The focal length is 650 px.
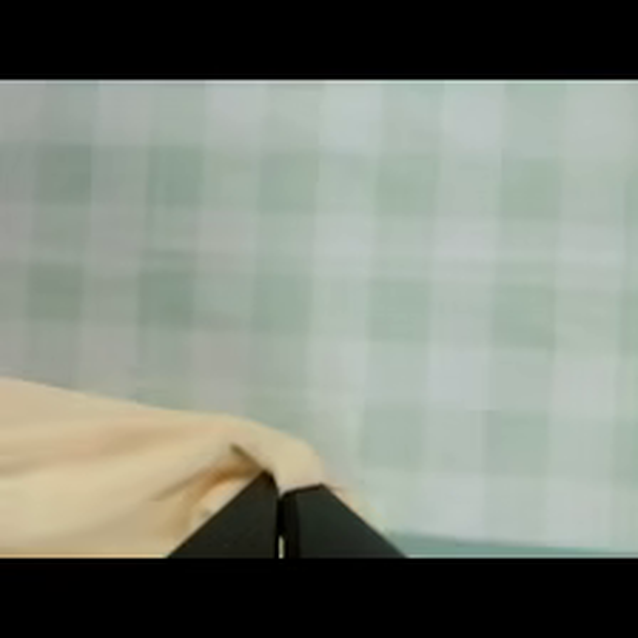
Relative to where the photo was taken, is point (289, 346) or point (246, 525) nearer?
point (246, 525)

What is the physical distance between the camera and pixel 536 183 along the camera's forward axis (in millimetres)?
428

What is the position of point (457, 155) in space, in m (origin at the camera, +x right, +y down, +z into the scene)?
(0.119, -0.133, 0.433)

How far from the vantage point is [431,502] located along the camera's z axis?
424mm

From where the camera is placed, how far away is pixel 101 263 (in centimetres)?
45.4

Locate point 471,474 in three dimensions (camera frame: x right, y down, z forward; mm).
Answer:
(126, 77, 423)

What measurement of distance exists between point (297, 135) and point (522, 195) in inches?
6.08

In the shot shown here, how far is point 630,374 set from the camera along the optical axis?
418 mm

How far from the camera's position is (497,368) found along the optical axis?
42.5 centimetres

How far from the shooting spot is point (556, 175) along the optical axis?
0.427 meters

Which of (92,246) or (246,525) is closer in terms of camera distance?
(246,525)

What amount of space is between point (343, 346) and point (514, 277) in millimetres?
119

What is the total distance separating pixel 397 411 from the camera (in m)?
0.430

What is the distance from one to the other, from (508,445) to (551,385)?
0.047 m

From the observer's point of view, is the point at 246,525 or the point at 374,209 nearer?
the point at 246,525

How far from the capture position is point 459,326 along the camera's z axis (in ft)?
1.405

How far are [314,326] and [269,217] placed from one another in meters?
0.080

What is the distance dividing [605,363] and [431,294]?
118 millimetres

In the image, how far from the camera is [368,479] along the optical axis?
1.407 ft

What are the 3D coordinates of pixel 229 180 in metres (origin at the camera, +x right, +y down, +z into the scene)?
(-0.033, -0.120, 0.448)

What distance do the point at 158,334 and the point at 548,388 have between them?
0.853ft
